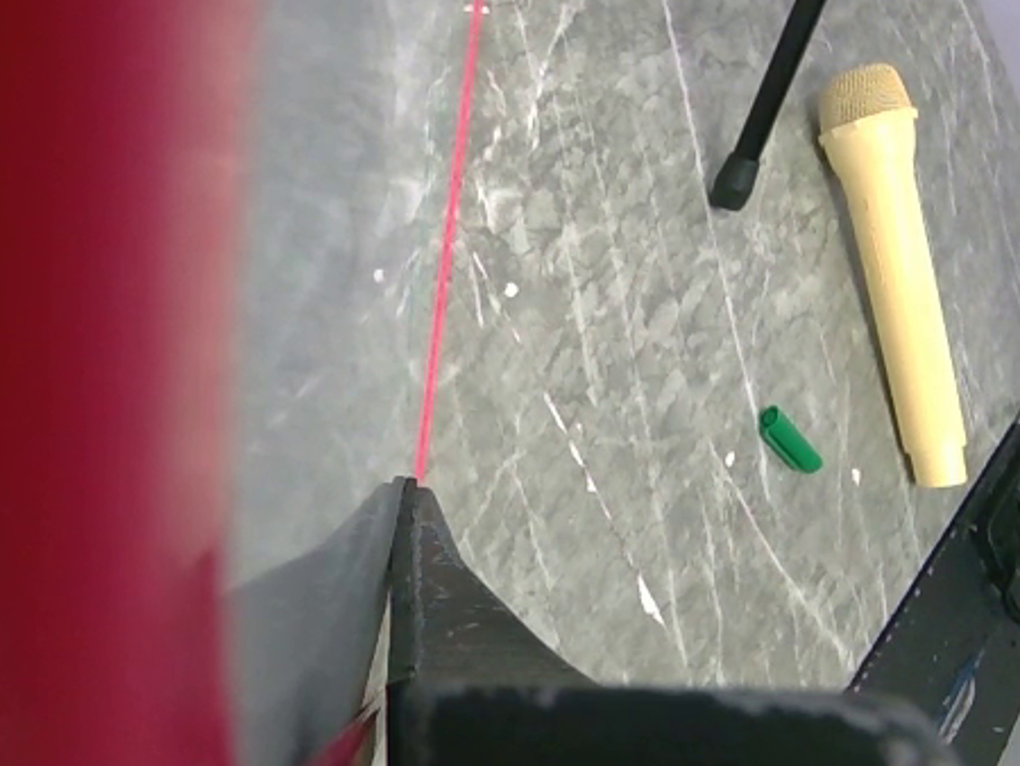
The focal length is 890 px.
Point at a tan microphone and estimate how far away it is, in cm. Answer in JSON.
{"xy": [864, 114], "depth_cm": 47.0}
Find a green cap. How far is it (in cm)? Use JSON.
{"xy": [774, 429], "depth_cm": 42.6}
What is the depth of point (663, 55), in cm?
43.5
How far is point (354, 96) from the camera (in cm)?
29.5
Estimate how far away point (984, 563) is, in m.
0.526
